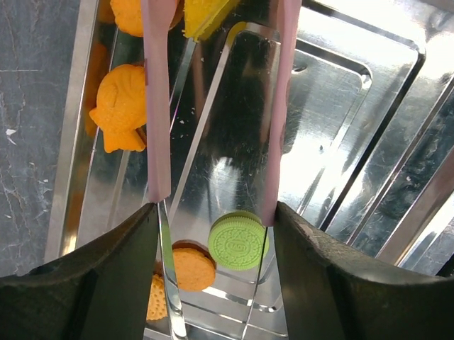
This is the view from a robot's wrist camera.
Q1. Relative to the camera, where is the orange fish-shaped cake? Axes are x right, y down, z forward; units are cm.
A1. -5.9, -3.8, 18.5

